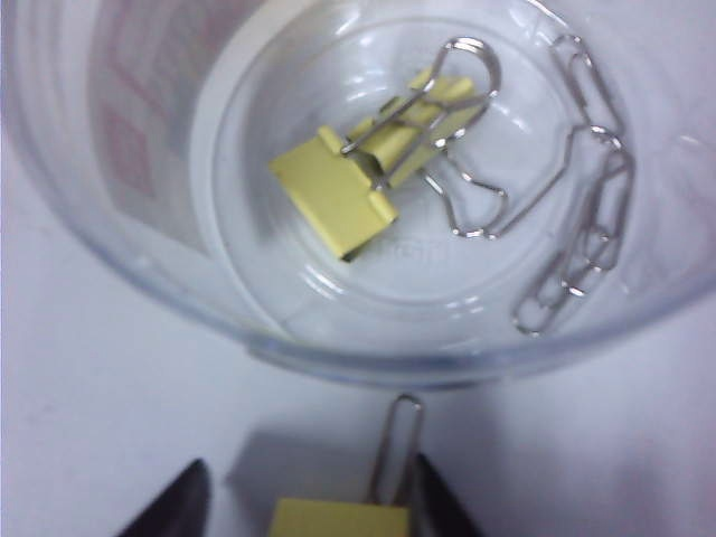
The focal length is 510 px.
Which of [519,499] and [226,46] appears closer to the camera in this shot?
[519,499]

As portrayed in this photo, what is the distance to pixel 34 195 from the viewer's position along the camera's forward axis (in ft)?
0.413

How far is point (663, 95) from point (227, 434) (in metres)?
0.122

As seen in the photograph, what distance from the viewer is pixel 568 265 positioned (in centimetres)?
10.8

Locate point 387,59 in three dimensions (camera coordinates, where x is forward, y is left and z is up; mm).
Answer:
(120, -5, 48)

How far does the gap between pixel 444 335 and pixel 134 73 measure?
10.1 centimetres

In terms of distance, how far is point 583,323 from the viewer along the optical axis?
0.107 meters

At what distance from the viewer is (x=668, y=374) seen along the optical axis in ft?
0.341

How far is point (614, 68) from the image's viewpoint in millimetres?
116

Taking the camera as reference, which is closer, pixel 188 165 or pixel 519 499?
pixel 519 499

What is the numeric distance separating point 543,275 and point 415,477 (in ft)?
0.160

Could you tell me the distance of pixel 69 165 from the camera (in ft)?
0.415

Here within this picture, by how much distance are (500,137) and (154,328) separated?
89mm

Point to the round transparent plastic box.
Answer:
(144, 223)

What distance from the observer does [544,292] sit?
0.107 m

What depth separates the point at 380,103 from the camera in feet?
0.386

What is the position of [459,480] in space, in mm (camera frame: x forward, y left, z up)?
(104, -19, -44)
